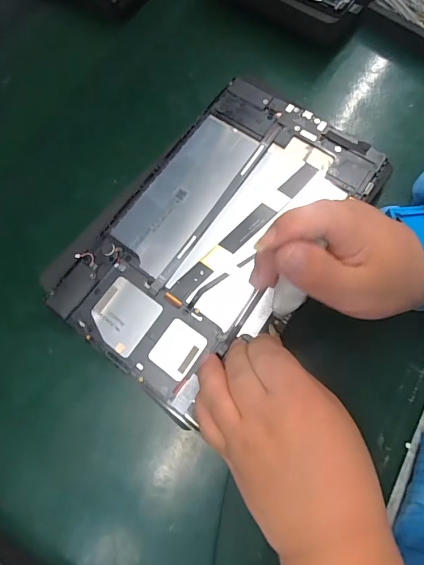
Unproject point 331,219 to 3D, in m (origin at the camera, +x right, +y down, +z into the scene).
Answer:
(0.059, -0.033, 0.186)

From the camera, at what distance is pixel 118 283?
0.286m

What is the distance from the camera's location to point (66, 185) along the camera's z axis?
33.9 cm

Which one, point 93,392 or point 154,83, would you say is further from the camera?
point 154,83

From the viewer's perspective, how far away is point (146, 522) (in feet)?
0.904

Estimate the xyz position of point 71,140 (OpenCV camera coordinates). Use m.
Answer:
(-0.130, -0.136, 0.347)

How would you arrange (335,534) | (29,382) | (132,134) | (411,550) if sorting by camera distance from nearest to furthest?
1. (335,534)
2. (411,550)
3. (29,382)
4. (132,134)

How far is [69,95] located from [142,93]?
71 mm

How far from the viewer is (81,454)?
0.937 ft

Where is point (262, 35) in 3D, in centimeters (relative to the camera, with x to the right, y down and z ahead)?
(5.0, -24.5, 34.3)

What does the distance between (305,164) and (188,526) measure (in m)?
0.261

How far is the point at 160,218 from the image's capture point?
0.292 meters

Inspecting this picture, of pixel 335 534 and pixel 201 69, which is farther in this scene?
pixel 201 69

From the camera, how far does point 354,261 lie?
0.200 metres

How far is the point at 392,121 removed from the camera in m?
0.326

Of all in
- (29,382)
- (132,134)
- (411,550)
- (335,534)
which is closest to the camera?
(335,534)

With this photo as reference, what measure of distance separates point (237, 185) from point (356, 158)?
9.7cm

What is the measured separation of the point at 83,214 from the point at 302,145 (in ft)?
0.628

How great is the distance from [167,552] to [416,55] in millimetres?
438

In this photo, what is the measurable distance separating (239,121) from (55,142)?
175 mm

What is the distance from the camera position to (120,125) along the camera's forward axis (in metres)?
0.343

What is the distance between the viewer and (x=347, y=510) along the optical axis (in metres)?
0.200

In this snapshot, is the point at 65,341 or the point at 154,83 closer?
the point at 65,341
